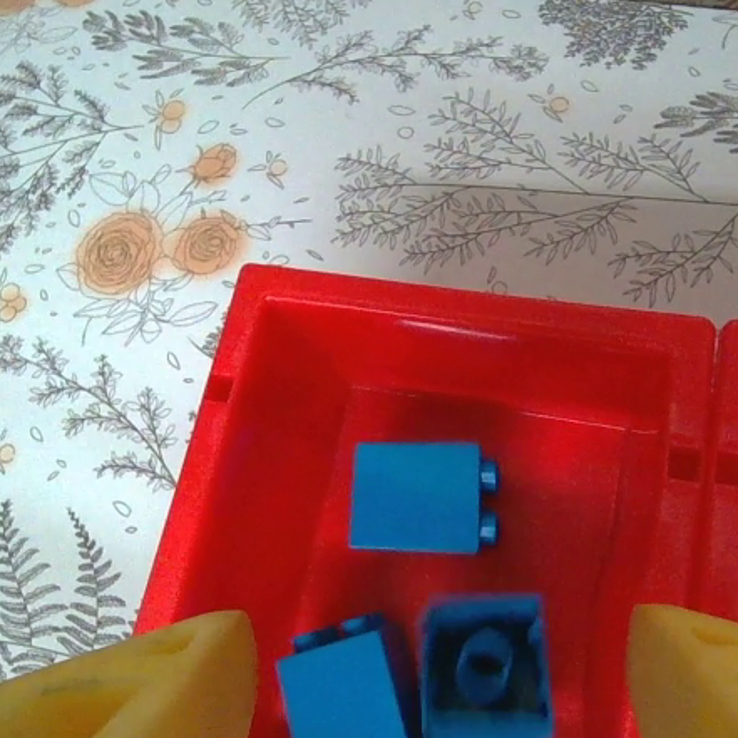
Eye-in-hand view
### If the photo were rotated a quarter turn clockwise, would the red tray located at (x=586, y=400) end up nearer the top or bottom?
bottom

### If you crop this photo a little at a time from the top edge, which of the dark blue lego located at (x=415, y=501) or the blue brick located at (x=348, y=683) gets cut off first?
the dark blue lego

